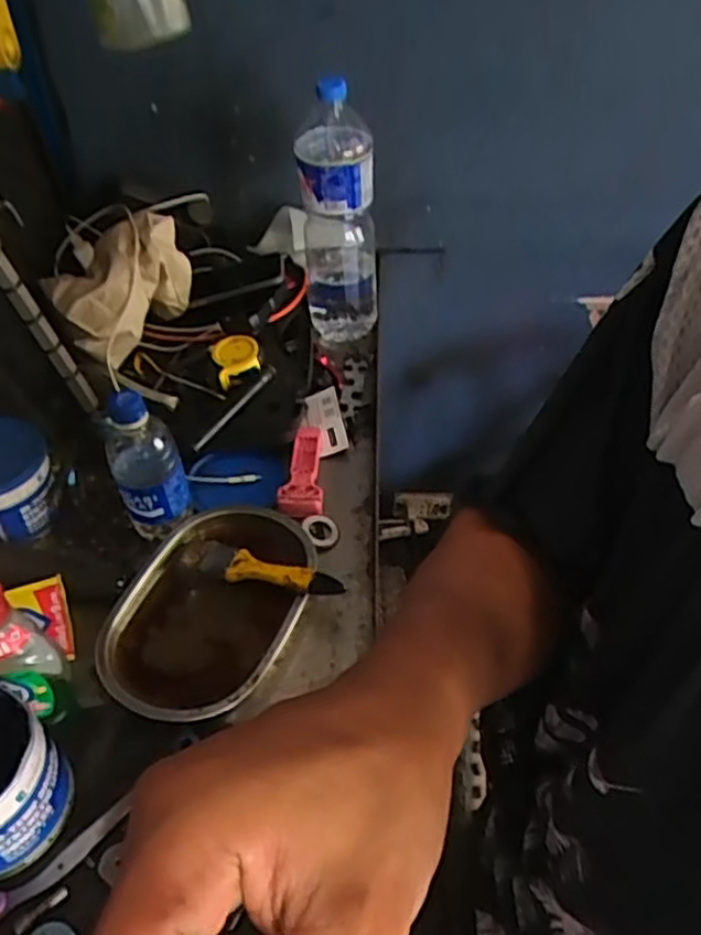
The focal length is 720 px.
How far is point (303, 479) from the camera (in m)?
0.764
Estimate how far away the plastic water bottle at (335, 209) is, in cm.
87.0
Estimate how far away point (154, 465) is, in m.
0.652
